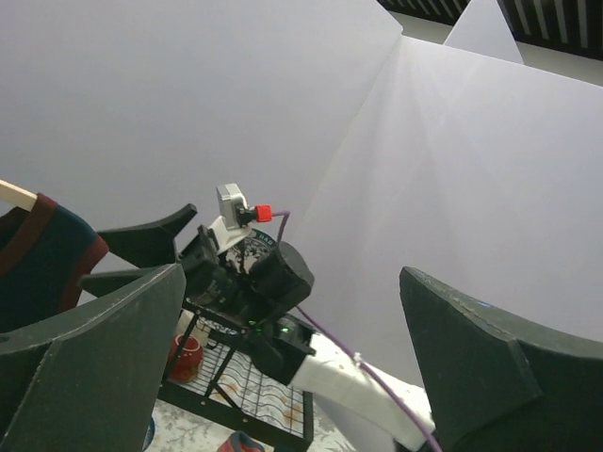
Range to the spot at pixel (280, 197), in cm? 101.7 centimetres
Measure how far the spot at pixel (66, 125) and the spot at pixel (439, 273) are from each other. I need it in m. 0.800 metres
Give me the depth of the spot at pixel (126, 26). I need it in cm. 59.3 centimetres
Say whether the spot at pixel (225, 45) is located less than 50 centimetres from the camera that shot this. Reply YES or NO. NO
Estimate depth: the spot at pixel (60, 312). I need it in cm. 38.4 centimetres
